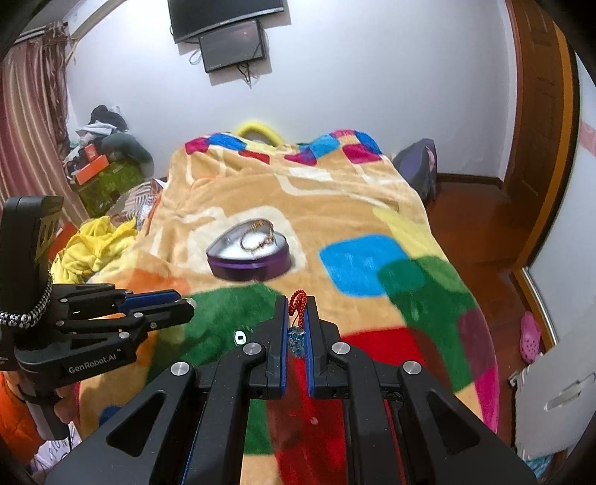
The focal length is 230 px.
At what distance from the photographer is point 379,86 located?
3.648 ft

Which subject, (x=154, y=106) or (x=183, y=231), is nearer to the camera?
(x=183, y=231)

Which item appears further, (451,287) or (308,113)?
(308,113)

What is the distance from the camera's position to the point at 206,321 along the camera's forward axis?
8.91 inches

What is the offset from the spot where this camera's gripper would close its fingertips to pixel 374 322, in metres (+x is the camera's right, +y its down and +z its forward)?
(0.074, 0.031, 0.060)

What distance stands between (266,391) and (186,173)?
73.8cm

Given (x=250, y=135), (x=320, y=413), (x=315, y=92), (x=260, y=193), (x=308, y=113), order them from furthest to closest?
1. (x=250, y=135)
2. (x=308, y=113)
3. (x=315, y=92)
4. (x=260, y=193)
5. (x=320, y=413)

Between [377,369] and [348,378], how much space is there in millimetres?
13

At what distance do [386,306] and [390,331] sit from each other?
0.029 metres

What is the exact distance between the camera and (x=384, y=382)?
0.061 meters

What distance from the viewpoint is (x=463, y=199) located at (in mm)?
1301

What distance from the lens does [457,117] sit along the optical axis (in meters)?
1.122

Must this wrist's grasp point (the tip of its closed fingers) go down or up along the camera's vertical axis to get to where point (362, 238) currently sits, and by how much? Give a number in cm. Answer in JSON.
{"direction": "up", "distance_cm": 4.7}

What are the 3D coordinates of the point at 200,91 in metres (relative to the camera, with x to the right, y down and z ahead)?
(-0.604, -1.045, 1.212)

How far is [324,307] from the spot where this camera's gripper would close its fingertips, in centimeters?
9.0

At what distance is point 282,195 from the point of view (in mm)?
396

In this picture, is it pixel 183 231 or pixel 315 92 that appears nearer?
pixel 183 231

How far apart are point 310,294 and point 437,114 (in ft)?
5.444

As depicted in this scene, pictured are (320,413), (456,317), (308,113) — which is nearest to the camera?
(320,413)

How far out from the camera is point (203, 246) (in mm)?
339

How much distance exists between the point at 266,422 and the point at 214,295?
0.157 metres

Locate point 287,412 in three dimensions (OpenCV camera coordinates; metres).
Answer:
(-0.002, 0.127, 0.144)

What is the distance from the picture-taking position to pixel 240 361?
67 mm

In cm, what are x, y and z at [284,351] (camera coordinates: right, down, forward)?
(-0.2, 3.7, 7.5)

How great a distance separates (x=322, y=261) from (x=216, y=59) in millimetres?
1454

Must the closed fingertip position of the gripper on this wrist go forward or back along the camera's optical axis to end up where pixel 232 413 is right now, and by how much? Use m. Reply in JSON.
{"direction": "back", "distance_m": 0.083}

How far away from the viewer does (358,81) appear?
3.653ft
